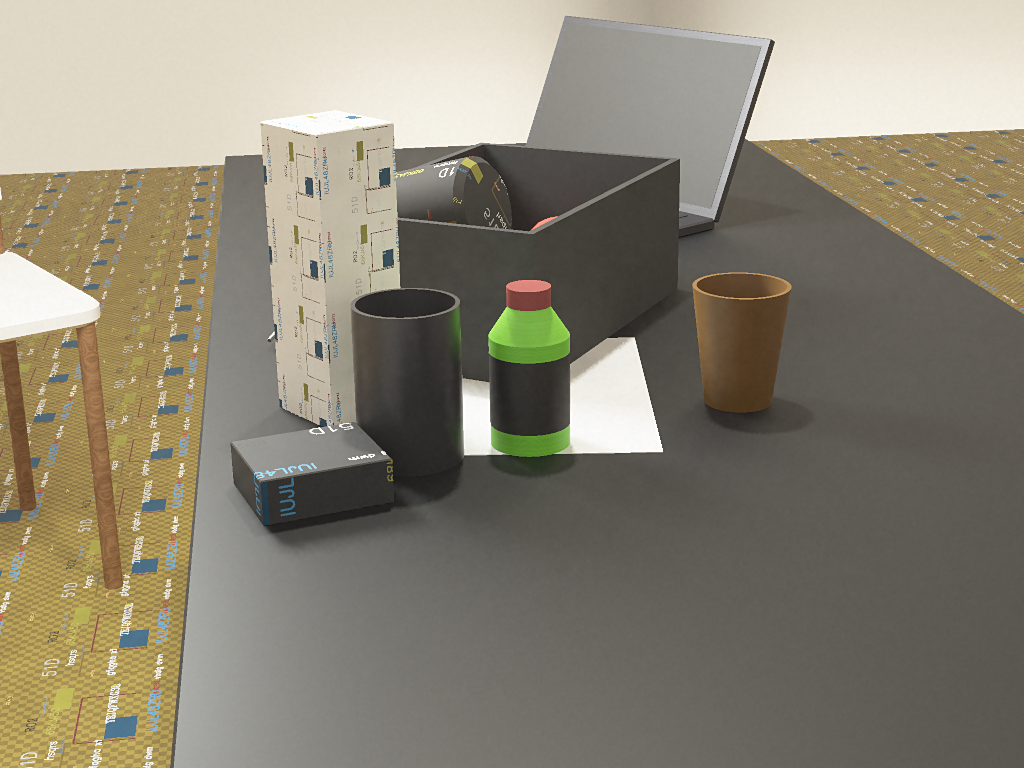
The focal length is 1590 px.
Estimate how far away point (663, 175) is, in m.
1.378
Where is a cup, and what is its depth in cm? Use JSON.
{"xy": [740, 337], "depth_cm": 111.9}
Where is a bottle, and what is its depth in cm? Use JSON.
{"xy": [529, 374], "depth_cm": 105.0}
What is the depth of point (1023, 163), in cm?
540.9
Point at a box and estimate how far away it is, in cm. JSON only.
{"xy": [326, 249], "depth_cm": 107.6}
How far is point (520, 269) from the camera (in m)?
1.171
